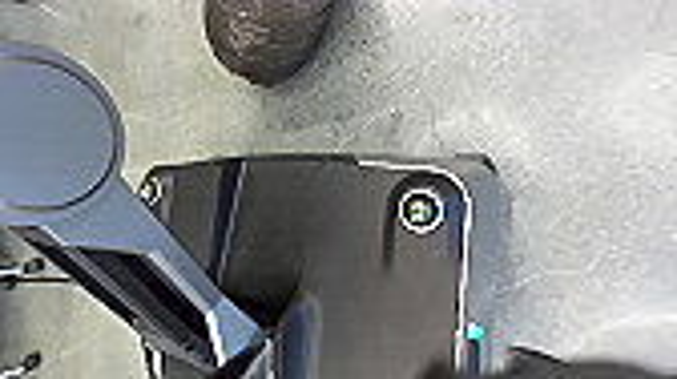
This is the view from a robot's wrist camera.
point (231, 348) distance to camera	16 inches
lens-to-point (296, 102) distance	34 inches
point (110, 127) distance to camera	12 inches
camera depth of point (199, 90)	41 inches
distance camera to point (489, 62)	26 inches
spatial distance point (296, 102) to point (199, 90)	14 inches
